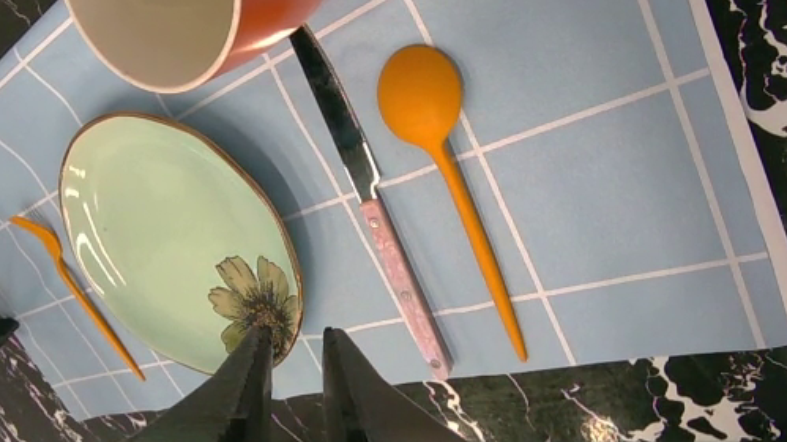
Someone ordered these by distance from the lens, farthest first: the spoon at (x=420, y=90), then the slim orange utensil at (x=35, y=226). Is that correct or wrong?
wrong

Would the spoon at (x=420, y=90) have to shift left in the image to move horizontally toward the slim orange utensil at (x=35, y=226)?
yes

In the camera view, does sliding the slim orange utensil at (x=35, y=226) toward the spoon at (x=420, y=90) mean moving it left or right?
right

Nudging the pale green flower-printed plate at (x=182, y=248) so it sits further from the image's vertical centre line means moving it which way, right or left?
left

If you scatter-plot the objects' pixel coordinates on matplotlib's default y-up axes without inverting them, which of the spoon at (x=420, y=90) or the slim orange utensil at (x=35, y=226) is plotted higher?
the slim orange utensil

